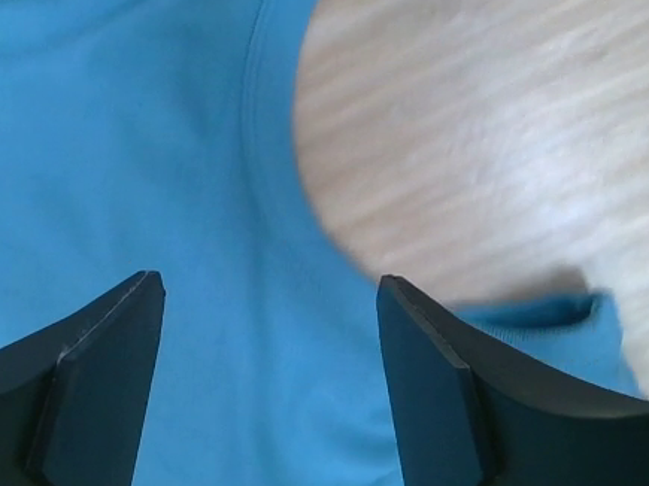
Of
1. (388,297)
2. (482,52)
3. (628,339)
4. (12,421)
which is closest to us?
(12,421)

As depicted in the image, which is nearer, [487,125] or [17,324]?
[487,125]

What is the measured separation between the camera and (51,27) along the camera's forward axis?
0.728 ft

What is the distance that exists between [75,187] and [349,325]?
0.129m

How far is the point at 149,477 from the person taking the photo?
269mm

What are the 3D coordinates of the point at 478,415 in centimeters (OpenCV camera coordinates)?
(2.0, 2.2, 7.9)

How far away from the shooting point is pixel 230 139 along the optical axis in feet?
0.752

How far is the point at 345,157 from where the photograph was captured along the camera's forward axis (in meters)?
0.229

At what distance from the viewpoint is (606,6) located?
212 mm

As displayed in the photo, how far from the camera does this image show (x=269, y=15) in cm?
21.7

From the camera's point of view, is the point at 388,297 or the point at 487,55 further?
the point at 487,55

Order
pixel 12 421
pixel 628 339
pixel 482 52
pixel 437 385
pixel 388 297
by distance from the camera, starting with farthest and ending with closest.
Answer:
pixel 628 339
pixel 482 52
pixel 388 297
pixel 437 385
pixel 12 421

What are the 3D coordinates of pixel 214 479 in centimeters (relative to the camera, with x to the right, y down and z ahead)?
(-5.1, 10.8, 26.7)

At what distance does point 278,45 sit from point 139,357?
0.140 metres

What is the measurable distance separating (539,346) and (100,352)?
0.184m

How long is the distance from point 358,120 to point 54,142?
0.414 feet

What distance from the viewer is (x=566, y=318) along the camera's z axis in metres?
0.239

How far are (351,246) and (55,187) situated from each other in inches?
4.99

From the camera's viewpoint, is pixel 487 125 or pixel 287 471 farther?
pixel 287 471

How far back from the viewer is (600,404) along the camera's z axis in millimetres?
72

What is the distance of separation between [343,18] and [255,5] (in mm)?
34

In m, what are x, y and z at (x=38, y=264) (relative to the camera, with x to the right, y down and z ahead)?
(-0.126, 0.010, 0.247)

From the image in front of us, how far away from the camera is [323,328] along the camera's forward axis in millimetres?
247
